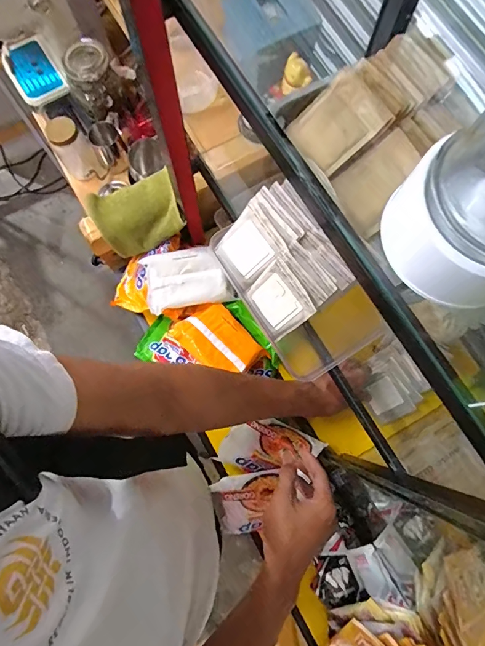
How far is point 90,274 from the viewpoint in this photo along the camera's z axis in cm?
164.2

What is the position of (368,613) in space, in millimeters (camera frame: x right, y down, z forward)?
(180, 412, 549)

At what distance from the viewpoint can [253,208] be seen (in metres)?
0.44

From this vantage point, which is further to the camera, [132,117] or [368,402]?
[132,117]

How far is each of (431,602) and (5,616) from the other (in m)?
0.57

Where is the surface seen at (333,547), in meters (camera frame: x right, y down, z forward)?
(0.138, 0.339, 0.584)

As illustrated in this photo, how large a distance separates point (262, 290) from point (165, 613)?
325mm

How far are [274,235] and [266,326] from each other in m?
0.11

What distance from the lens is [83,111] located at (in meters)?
0.92

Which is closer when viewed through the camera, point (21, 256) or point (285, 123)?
point (285, 123)

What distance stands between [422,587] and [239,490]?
0.938ft

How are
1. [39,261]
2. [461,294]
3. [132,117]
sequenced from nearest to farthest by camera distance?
1. [461,294]
2. [132,117]
3. [39,261]

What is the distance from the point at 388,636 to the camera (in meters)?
0.54

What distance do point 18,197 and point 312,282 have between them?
70.71 inches

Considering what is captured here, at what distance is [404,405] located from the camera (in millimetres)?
655

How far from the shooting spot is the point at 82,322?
171.0 centimetres

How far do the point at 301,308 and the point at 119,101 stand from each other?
743 mm

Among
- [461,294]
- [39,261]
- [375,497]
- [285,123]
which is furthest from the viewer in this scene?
[39,261]

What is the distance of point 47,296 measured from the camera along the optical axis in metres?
1.63

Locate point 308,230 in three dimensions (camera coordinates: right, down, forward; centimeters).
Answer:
(7.4, -10.3, 43.2)

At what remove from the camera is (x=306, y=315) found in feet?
1.38

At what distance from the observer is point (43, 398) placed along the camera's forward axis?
256 millimetres

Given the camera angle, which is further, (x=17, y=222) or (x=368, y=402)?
(x=17, y=222)
